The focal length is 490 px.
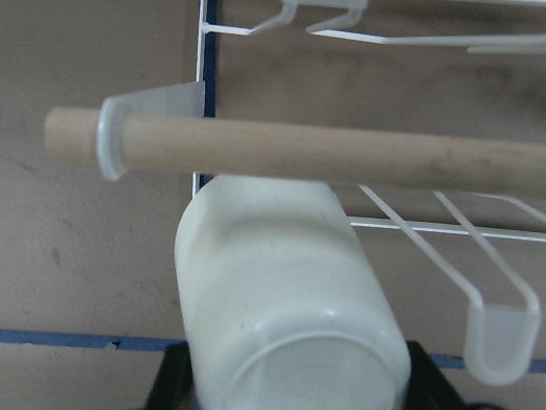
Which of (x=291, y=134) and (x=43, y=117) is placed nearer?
(x=291, y=134)

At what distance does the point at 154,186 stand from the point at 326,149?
0.199m

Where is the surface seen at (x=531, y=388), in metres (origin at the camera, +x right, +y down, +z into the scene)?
(0.169, 0.120, 0.325)

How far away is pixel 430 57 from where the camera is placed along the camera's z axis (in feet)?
0.889

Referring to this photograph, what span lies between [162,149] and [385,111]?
19.5cm

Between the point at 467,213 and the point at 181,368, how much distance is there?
0.702ft

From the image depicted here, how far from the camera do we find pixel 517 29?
267 millimetres

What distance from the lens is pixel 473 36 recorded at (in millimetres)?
268

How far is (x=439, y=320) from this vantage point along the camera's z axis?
1.027ft

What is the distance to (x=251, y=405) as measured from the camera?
0.122 metres

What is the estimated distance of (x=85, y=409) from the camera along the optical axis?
0.331m

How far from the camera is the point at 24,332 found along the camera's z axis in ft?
1.036

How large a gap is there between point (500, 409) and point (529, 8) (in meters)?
0.232

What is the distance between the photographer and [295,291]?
123 millimetres

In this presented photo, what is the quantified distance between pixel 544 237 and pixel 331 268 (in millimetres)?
219

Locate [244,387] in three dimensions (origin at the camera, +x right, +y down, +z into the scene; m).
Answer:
(-0.007, 0.045, 0.120)

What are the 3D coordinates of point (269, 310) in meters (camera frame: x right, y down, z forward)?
(-0.001, 0.026, 0.120)

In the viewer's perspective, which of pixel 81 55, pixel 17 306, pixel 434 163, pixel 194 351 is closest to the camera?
pixel 434 163

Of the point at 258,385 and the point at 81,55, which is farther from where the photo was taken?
the point at 81,55

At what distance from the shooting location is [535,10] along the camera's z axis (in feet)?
0.866

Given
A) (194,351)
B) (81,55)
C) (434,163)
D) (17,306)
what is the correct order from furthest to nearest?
(17,306) > (81,55) > (194,351) > (434,163)

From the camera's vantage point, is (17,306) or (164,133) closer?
(164,133)

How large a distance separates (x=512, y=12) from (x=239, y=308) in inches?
9.30
